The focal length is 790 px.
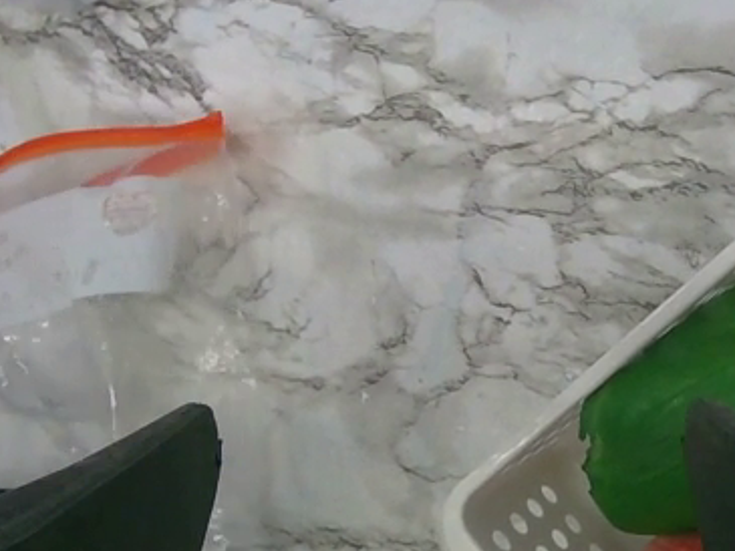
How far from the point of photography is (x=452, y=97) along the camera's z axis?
0.343 meters

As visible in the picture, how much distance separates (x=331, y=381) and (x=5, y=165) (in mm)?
213

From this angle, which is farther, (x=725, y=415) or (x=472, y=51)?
(x=472, y=51)

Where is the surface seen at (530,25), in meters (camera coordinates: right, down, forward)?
(0.067, -0.103, 0.323)

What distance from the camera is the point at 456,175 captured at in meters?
0.344

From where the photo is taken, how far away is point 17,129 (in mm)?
482

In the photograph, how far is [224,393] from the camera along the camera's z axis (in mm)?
416

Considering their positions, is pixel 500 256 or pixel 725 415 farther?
pixel 500 256

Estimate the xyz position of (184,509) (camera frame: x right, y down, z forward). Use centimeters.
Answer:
(-3.0, 3.9, 13.4)

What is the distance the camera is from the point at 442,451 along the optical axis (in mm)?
354

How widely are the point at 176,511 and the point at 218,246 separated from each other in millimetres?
290

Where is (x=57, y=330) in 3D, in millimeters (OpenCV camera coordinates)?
(-174, 32, 476)

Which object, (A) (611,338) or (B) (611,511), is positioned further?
(A) (611,338)

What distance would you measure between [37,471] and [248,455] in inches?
6.29

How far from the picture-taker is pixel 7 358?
49.9cm

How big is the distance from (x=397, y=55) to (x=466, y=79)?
35 millimetres

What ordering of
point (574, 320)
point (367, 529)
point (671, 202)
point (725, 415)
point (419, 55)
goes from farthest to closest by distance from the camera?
point (367, 529), point (419, 55), point (574, 320), point (671, 202), point (725, 415)

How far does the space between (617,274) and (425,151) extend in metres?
0.100

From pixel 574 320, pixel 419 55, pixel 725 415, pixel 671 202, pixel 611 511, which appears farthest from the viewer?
pixel 419 55

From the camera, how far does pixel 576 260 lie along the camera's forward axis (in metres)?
0.318

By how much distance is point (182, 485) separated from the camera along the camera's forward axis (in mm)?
133

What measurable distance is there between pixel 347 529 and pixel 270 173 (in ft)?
0.577

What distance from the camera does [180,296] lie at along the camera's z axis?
1.403ft
